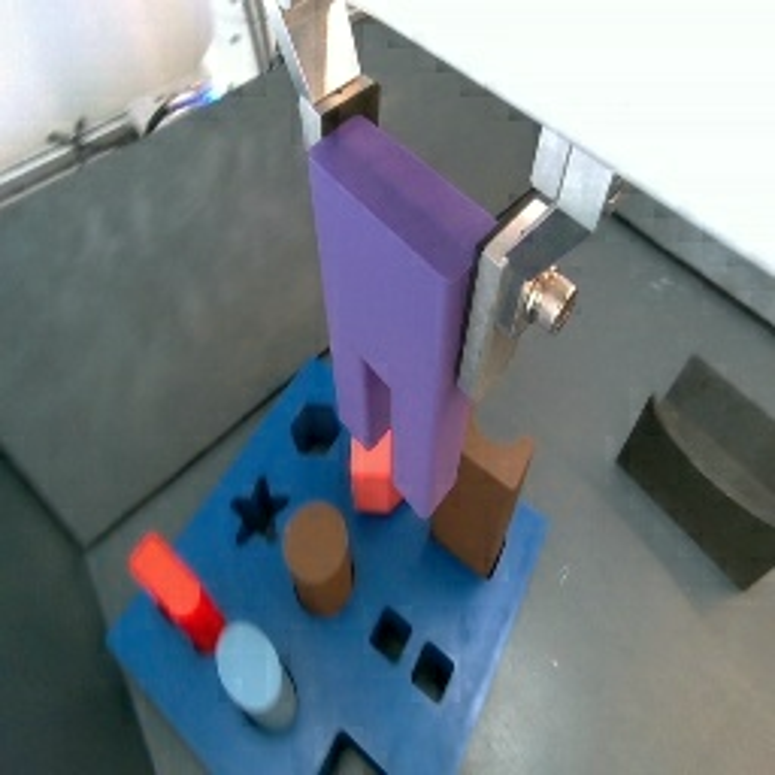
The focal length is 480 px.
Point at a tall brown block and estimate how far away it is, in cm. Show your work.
Position in the image: (316, 546)
Opposite edges: (289, 563), (349, 554)
Apparent size = sqrt((349 - 289)^2 + (563 - 554)^2) = 61 px
Physical size ≈ 3.7 cm
Depth = focal length * physical size / apparent size = 480 * 3.7 / 61 = 29.1 cm
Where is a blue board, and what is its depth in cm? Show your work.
Position in the image: (416, 712)
Opposite edges: (197, 518), (477, 714)
Apparent size = sqrt((477 - 197)^2 + (714 - 518)^2) = 342 px
Physical size ≈ 22.5 cm
Depth = focal length * physical size / apparent size = 480 * 22.5 / 342 = 31.6 cm
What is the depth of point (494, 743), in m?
0.33
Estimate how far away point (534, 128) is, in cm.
60.4
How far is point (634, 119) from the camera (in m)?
0.07
